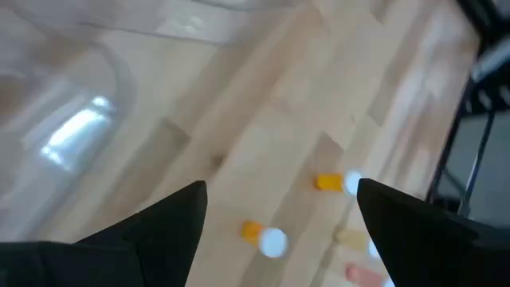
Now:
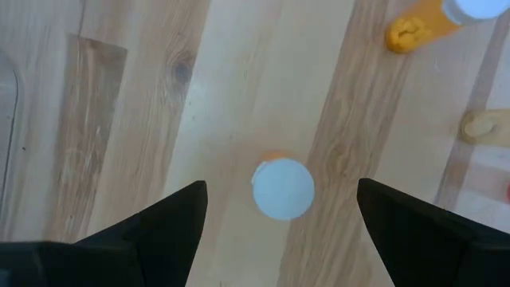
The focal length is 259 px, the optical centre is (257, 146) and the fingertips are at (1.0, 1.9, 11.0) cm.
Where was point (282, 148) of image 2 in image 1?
[255, 220]
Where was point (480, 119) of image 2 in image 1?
[342, 232]
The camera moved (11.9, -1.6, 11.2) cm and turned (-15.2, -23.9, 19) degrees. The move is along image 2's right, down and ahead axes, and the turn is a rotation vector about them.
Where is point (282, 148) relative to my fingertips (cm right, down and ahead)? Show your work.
Match in image 1: (255, 220)
Lens distortion: small
Corrected for the turn = (255, 220) rotated by (15.2, 23.9, -19) degrees = (381, 131)
Disparity in x = 381 - 282 = 99 px
Pixels from centre = 381 - 257 = 124 px
Depth = (focal length · move right - pixels from centre · move ahead) / disparity = (259 · 11.9 - 124 · 11.2) / 99 = (3082.1 - 1388.8) / 99 = 1693.3 / 99 = 17.1 cm
Right of the camera = (x - centre x) · depth / focal length = (282 - 257) · 17.1 / 259 = 1.7 cm
Down from the camera = (y - centre y) · depth / focal length = (148 - 146) · 17.1 / 259 = 0.1 cm
From the fingertips = (right, down, depth) - fingertips = (1.7, 0.1, 17.1) - (1.0, 1.9, 11.0) = (0.7, -1.8, 6.1) cm
Would closing now pinch that exact spot? no
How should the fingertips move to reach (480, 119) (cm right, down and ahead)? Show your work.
Match in image 1: (342, 232)
Lens distortion: small
Corrected for the turn = (342, 232) rotated by (15.2, 23.9, -19) degrees = (502, 114)
Disparity in x = 502 - 480 = 22 px
Pixels from centre = 502 - 257 = 245 px
Depth = (focal length · move right - pixels from centre · move ahead) / disparity = (259 · 11.9 - 245 · 11.2) / 22 = (3082.1 - 2744) / 22 = 338.1 / 22 = 15.4 cm
Right of the camera ≈ 13.4 cm
Down from the camera ≈ -1.6 cm
From the fingertips = (right, down, depth) - fingertips = (13.4, -1.6, 15.4) - (1.0, 1.9, 11.0) = (12.4, -3.5, 4.4) cm
Would closing now pinch that exact spot? no
